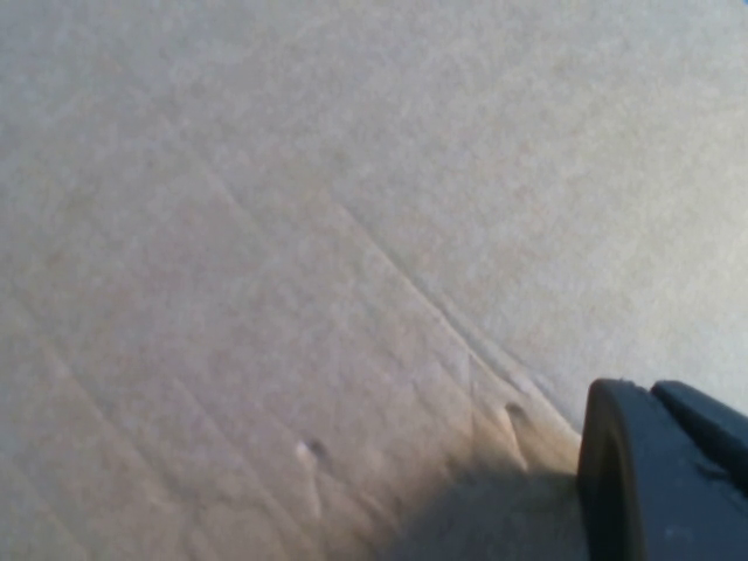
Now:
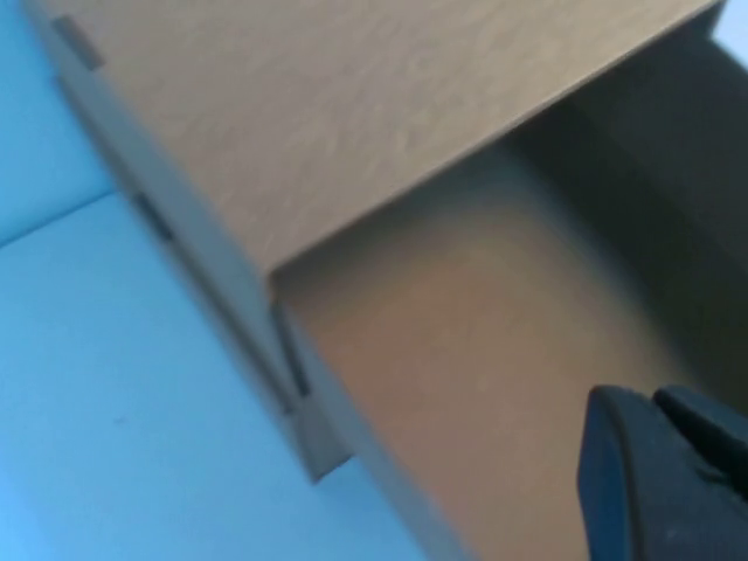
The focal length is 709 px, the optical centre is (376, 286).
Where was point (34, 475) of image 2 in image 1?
out of view
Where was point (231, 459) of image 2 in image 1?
out of view
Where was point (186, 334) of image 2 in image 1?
out of view
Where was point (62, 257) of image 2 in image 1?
out of view
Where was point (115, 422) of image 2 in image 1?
out of view
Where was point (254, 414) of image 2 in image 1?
out of view
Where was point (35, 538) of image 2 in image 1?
out of view
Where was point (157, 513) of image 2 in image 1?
out of view
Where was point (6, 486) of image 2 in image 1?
out of view
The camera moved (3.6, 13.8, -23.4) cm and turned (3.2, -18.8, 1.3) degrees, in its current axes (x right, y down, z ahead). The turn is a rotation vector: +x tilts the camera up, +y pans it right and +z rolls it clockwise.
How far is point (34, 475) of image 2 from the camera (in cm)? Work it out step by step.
In image 1: out of view, so can't triangulate
Estimated depth ≈ 50.4 cm
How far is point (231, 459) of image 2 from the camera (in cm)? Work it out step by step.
In image 1: out of view, so can't triangulate
Estimated depth ≈ 49.8 cm
